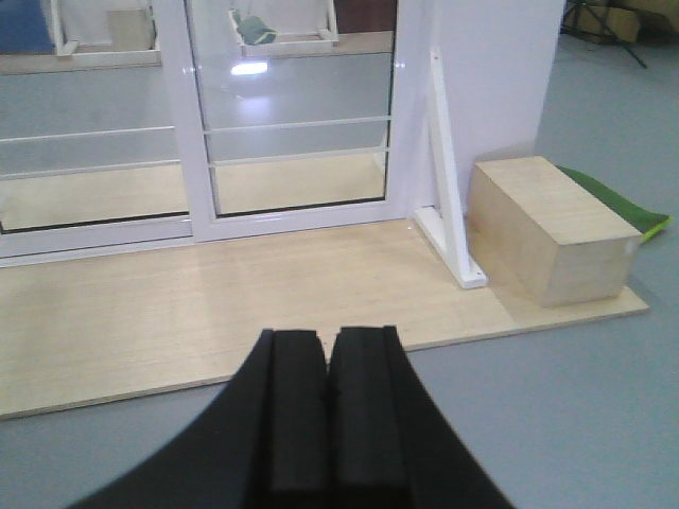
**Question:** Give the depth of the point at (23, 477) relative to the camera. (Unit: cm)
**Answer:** 103.0 cm

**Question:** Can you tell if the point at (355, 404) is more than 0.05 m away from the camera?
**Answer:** yes

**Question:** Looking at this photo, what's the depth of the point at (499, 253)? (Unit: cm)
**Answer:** 164.0 cm

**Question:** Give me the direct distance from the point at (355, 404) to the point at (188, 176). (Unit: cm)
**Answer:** 153.9 cm

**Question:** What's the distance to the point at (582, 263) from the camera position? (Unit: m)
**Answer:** 1.382 m

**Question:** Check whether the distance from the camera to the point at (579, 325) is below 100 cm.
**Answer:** no

